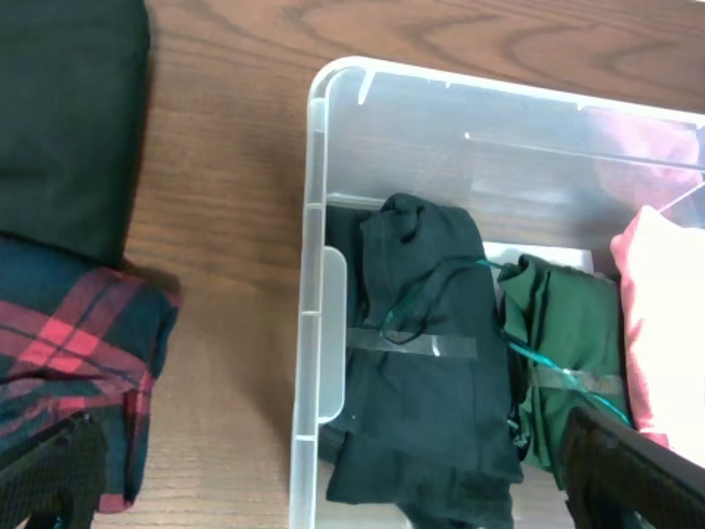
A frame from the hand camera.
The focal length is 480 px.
Question: how much further is point [654, 150] than point [8, 257] from the cam
A: 24 millimeters
B: 39 millimeters
C: 66 millimeters
D: 109 millimeters
Answer: C

Question: Estimate the real-world distance between point [654, 150] and point [539, 62].
A: 190 millimeters
B: 383 millimeters
Answer: A

Question: From the camera, how far is point [569, 102]?
A: 274 millimeters
B: 144 millimeters
Answer: A

